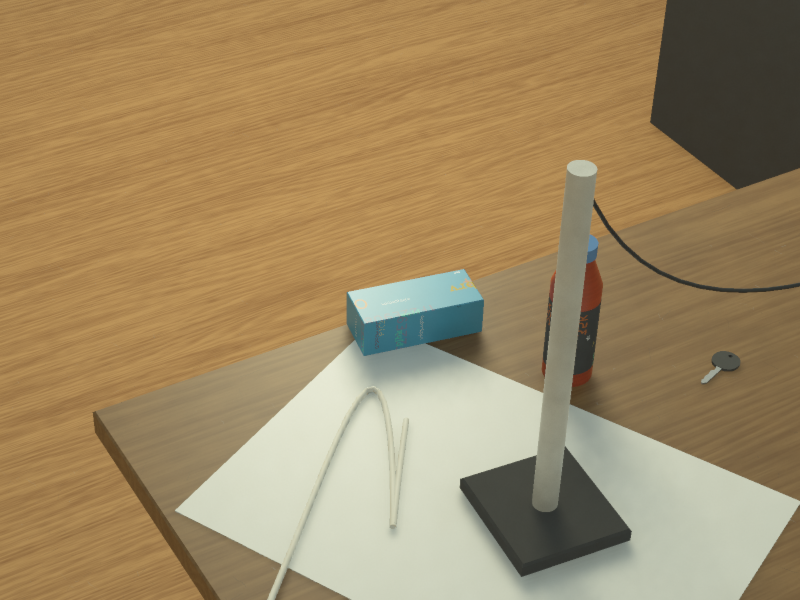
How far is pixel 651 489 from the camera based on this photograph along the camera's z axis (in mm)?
1473

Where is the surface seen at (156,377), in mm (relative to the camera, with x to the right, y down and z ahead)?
(-421, 134, 2918)

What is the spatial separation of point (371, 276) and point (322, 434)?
1.654 m

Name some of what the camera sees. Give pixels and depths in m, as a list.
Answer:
- box (414, 312): 1.595 m

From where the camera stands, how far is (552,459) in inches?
54.67

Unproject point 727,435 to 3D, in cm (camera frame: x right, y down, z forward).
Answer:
(29.7, 12.3, 153.2)

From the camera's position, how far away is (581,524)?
1416 mm

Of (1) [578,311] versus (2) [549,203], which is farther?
(2) [549,203]

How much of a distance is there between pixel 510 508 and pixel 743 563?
199 mm

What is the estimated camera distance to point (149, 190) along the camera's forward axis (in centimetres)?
336.6

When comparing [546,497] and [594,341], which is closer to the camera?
[546,497]

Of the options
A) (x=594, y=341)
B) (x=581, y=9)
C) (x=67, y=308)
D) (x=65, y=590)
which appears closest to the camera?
(x=594, y=341)

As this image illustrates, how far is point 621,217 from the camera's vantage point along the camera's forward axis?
131.35 inches

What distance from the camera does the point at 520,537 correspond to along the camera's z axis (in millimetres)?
1402

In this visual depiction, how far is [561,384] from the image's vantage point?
4.392 feet

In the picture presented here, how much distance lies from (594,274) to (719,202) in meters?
0.366

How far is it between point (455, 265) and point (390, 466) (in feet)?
5.689

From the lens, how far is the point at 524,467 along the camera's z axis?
146.8cm
